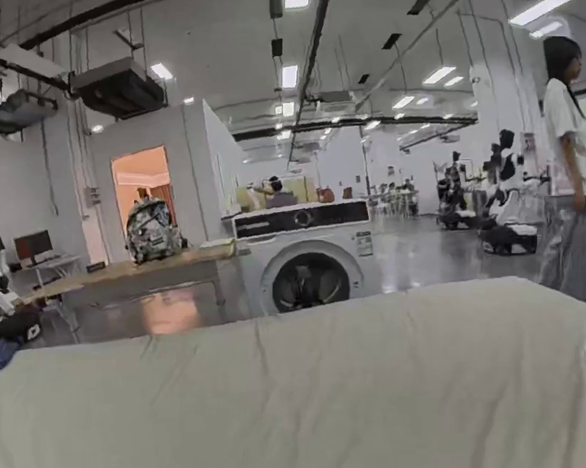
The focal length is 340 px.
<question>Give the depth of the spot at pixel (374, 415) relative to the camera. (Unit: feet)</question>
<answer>1.4 ft from the camera.</answer>
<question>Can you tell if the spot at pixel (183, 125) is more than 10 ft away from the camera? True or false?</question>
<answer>True</answer>
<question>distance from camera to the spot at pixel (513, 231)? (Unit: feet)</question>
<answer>About 11.9 ft from the camera.</answer>
